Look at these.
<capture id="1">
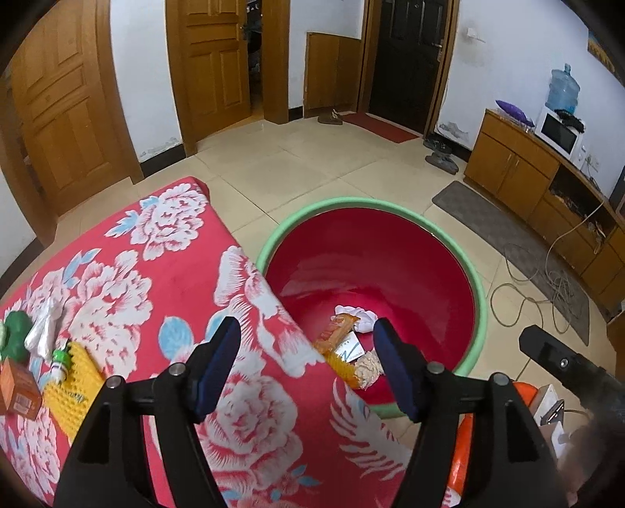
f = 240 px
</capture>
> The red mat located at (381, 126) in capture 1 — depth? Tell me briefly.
Roughly 2.05 m.
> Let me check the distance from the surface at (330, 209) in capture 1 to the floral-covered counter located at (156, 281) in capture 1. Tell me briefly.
Around 0.21 m.
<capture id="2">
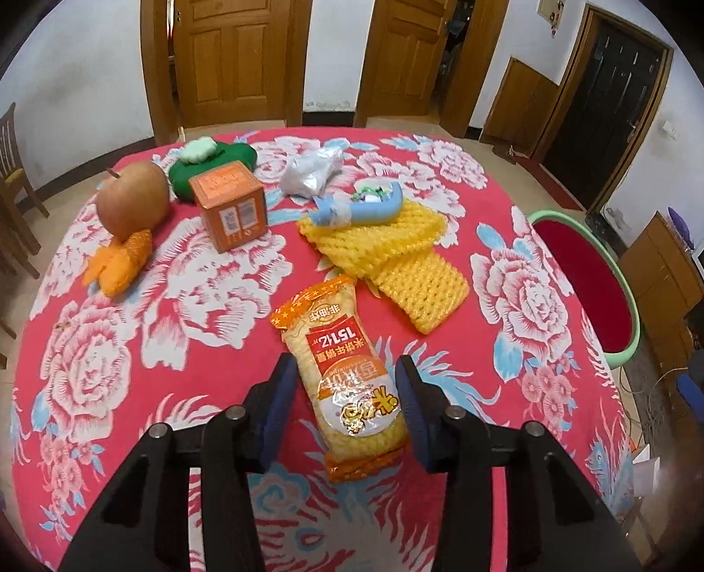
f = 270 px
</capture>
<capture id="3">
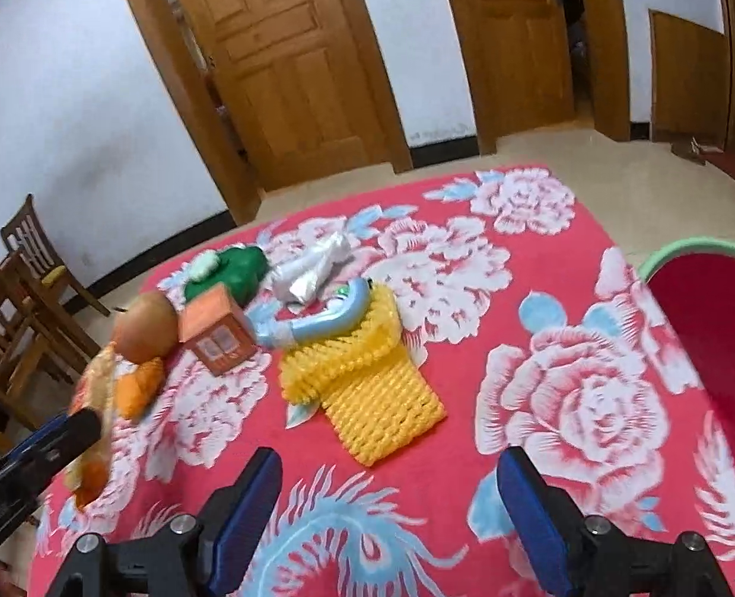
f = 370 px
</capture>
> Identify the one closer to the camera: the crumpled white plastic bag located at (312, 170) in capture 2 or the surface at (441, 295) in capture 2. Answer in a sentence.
The surface at (441, 295) in capture 2 is nearer the lens.
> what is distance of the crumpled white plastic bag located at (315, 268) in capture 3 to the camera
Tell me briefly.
0.29 m from the camera.
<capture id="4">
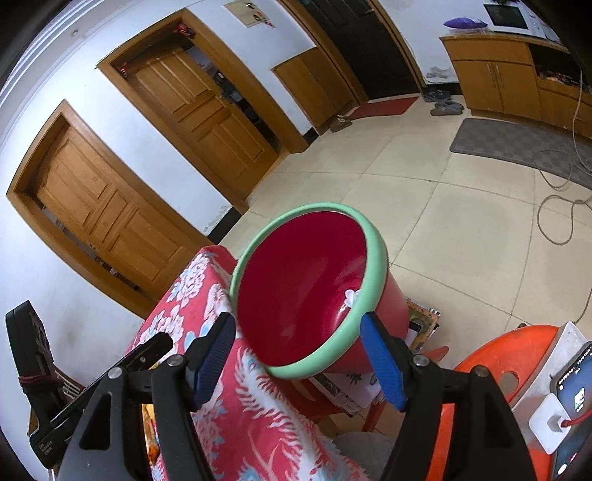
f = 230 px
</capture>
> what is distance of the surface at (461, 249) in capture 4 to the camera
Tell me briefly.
Close to 0.66 m.
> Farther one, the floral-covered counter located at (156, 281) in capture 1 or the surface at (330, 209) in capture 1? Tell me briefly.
The surface at (330, 209) in capture 1, I'd say.
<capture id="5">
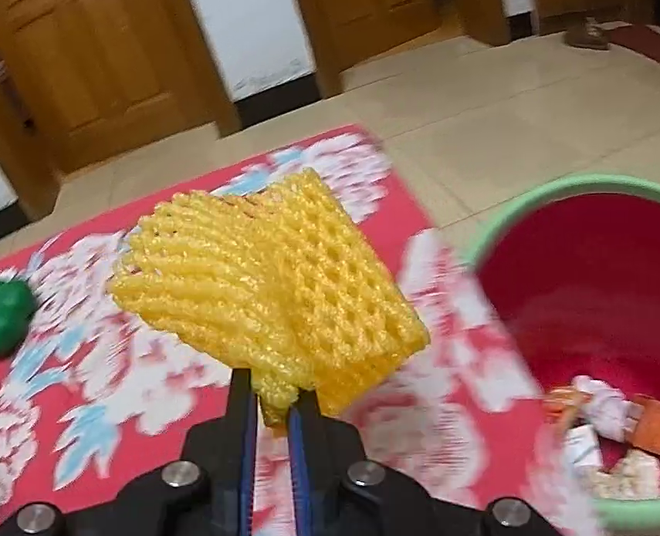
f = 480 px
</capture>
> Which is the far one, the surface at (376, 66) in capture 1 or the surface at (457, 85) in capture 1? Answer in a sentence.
The surface at (376, 66) in capture 1 is more distant.
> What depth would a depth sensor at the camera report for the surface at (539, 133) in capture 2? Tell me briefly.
Around 1.92 m.
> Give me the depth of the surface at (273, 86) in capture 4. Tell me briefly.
Approximately 1.71 m.
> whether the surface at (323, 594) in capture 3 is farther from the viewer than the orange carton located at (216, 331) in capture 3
no
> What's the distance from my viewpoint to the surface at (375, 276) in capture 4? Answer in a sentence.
That's 0.20 m.
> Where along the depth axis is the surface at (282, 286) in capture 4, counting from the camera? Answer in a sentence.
Its depth is about 0.42 m.
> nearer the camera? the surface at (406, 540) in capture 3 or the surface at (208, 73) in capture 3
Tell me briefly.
Going with the surface at (406, 540) in capture 3.
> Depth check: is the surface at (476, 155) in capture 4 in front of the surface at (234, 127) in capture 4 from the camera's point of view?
yes
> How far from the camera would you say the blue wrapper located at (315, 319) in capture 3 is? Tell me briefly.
Maybe 0.21 m.
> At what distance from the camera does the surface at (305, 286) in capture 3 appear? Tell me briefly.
Close to 0.28 m.
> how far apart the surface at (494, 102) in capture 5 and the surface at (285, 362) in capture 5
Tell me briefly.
Around 1.70 m, point to point.
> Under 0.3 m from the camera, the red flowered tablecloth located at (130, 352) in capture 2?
yes
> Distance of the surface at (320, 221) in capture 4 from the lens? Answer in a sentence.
Its depth is about 0.34 m.
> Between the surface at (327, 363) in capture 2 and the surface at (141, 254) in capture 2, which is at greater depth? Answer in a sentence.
That would be the surface at (141, 254) in capture 2.
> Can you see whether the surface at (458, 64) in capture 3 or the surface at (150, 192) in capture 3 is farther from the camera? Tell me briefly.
the surface at (150, 192) in capture 3
